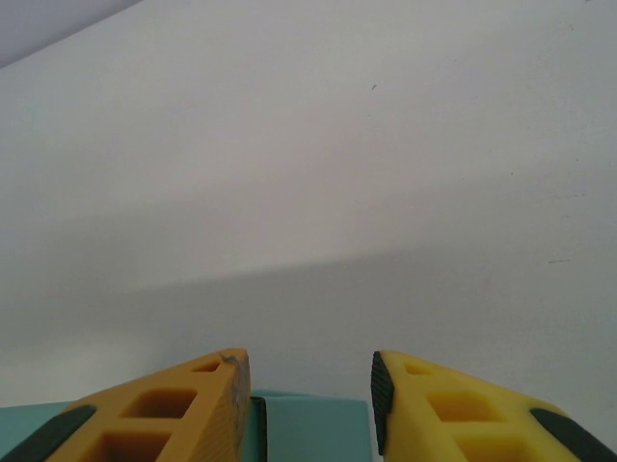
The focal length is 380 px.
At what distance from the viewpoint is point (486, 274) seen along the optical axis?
18.0 centimetres

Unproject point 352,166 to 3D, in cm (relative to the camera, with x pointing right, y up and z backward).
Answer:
(2.6, 4.0, -23.5)

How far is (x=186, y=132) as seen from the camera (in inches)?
12.43

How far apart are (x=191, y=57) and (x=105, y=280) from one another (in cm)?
22.3

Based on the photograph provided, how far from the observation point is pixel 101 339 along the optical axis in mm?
260

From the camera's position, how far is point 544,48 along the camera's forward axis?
21.5 cm

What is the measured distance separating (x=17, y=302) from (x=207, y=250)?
194 mm

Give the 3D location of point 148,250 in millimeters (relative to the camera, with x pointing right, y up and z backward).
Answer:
(-119, -15, -276)

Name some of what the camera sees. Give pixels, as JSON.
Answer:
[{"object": "paper box", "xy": [313, 428]}]

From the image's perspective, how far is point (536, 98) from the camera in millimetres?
205

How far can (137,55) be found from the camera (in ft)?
1.33

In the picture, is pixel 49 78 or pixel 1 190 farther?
pixel 49 78

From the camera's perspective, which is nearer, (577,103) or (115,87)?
(577,103)

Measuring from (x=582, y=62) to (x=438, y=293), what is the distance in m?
0.15

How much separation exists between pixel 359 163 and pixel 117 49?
36.1 cm

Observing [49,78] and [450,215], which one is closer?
[450,215]

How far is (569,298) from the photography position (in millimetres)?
162

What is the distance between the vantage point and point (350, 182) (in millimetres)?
231
